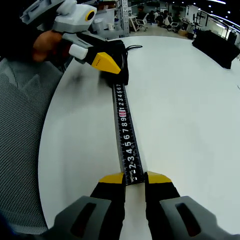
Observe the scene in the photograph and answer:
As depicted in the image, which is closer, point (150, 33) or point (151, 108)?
point (151, 108)

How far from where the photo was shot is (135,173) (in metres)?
0.109

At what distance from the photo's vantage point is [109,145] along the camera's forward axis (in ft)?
0.488

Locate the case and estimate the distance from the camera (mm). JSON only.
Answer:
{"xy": [118, 60], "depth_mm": 169}

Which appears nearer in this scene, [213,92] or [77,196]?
[77,196]

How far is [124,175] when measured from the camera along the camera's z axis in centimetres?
10.2

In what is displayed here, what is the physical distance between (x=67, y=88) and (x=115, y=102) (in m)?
0.152

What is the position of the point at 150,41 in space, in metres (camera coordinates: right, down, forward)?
(0.123, -0.348, 0.360)

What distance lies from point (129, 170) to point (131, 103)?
0.366ft

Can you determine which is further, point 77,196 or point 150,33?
point 150,33

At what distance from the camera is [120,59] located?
0.551ft

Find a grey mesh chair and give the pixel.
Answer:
(10,145)

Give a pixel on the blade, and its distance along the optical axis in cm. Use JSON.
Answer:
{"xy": [123, 120], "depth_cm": 15.7}

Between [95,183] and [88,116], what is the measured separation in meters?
0.110

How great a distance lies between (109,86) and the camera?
0.710 feet

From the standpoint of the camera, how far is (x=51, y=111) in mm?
209

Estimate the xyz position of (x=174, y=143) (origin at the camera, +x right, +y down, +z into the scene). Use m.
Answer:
(0.077, 0.034, 0.134)

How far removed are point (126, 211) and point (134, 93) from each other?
0.193m

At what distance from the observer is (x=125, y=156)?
123 millimetres

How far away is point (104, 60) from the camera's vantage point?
157mm
